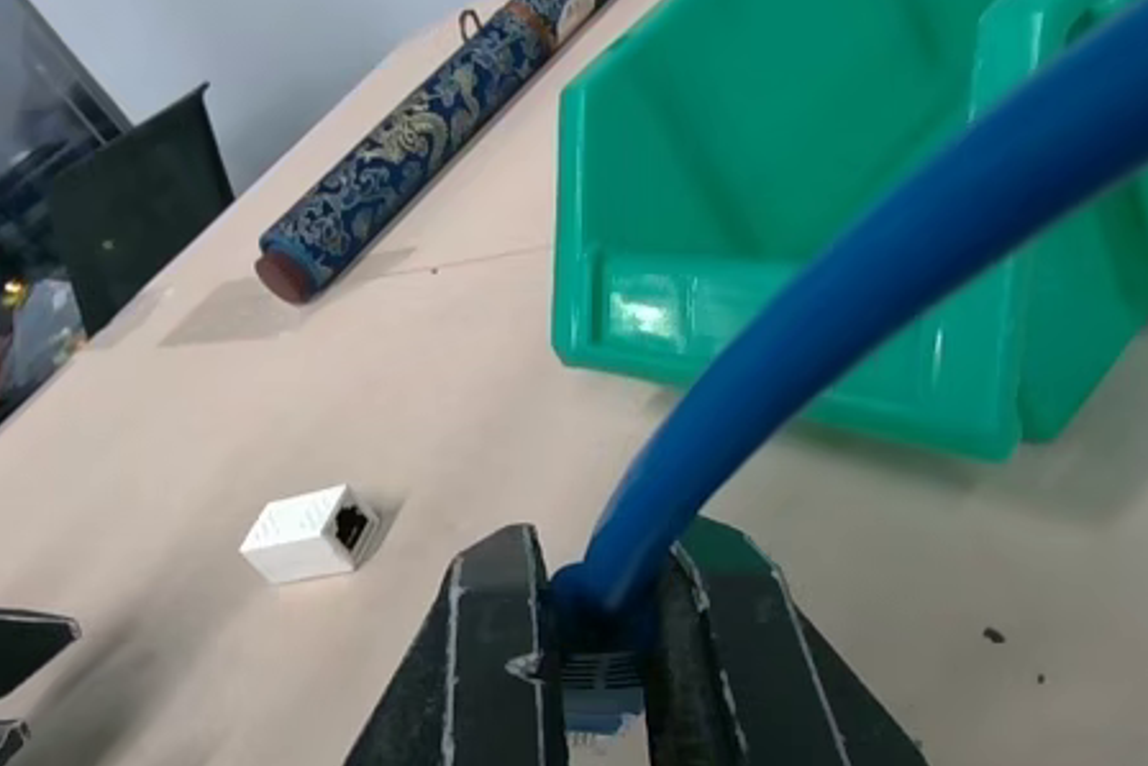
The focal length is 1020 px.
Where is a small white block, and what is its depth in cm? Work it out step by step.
Position in the image: (313, 534)
Edge pixels: (242, 553), (376, 520)
Span in the image = √((376 - 242)² + (553 - 520)²) = 138 px
True span ≈ 3.8 cm
Distance from the camera = focal length × true span / span in the image = 1020 × 3.8 / 138 = 28.1 cm
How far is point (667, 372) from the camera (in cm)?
21.3
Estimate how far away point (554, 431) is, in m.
0.27
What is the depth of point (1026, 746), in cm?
14.0
